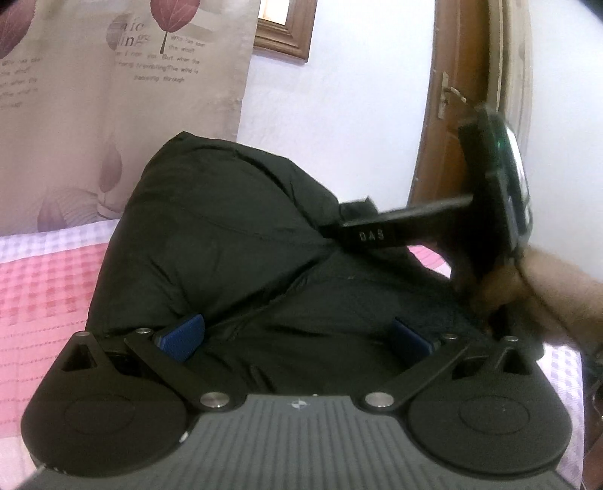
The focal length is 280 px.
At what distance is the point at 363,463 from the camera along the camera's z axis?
0.132ft

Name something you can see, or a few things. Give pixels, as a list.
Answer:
- bulky black padded jacket [225, 234]
- bed [49, 286]
- pale lilac checked band [56, 237]

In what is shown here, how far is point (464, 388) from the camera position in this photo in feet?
0.188

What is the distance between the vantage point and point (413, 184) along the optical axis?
86.1 centimetres

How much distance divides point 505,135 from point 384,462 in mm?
155

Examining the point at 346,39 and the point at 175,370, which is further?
the point at 346,39

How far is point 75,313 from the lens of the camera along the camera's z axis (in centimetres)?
22.6

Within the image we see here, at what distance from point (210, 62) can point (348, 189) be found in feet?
1.490

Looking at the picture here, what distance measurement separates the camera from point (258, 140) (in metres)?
0.503

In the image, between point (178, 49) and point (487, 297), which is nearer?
point (487, 297)

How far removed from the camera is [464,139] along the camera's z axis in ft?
0.407

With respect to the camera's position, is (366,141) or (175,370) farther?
(366,141)

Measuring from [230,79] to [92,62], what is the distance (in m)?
0.239

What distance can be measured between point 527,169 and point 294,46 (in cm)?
141.1

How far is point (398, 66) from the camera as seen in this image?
61.6 cm

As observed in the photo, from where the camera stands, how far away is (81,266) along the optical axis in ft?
0.966

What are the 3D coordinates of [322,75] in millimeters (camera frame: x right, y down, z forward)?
(54, -376, 516)

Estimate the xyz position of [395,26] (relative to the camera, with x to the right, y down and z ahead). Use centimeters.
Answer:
(27.1, -61.6, 55.0)
